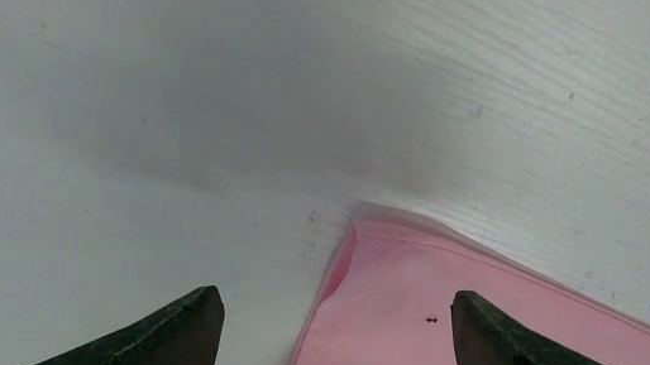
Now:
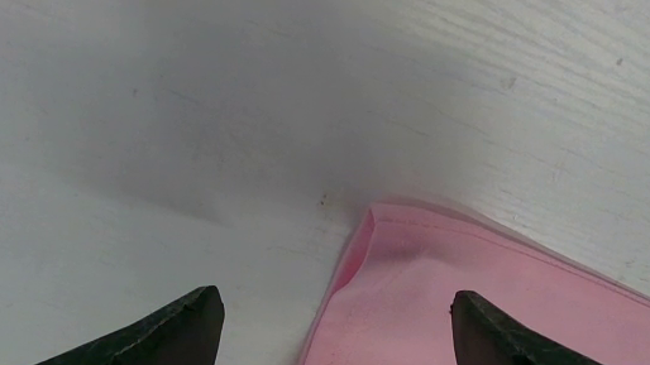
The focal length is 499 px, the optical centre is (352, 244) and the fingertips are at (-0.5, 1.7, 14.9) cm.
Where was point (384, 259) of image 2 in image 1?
[367, 271]
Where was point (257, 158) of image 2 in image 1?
[252, 178]
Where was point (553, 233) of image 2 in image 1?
[519, 246]
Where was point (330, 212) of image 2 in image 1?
[318, 228]
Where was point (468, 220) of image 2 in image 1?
[442, 236]
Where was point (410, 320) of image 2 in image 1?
[392, 327]
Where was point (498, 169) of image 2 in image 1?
[469, 190]
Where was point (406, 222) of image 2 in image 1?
[386, 238]
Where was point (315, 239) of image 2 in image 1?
[304, 252]
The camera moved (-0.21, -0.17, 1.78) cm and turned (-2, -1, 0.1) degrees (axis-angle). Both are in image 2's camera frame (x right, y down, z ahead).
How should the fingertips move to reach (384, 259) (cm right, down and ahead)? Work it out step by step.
Match in image 1: (367, 271)
Lens distortion: small
Corrected for the turn = (367, 271) rotated by (2, 1, -0.1) degrees = (376, 254)
Disparity in x = 376 - 384 = -8 px, too small to triangulate
Depth by eye ≈ 17.8 cm
Right of the camera = (x - centre x) · depth / focal length = (384 - 352) · 17.8 / 499 = 1.1 cm
Down from the camera = (y - centre y) · depth / focal length = (259 - 244) · 17.8 / 499 = 0.5 cm
From the fingertips = (right, down, depth) - fingertips = (1.1, 0.5, 17.8) - (-0.5, 1.7, 14.9) = (1.6, -1.2, 2.9) cm
If I closed now, would that point be between the fingertips? no
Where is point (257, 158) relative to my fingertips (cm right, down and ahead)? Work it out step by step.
Match in image 1: (252, 178)
Lens distortion: small
Corrected for the turn = (252, 178) rotated by (2, 1, -0.1) degrees = (260, 161)
Disparity in x = 260 - 257 = 3 px, too small to triangulate
Depth by eye ≈ 16.2 cm
Right of the camera = (x - centre x) · depth / focal length = (257 - 352) · 16.2 / 499 = -3.1 cm
Down from the camera = (y - centre y) · depth / focal length = (158 - 244) · 16.2 / 499 = -2.8 cm
From the fingertips = (right, down, depth) - fingertips = (-3.1, -2.8, 16.2) - (-0.5, 1.7, 14.9) = (-2.6, -4.5, 1.3) cm
If I closed now, would that point be between the fingertips? no
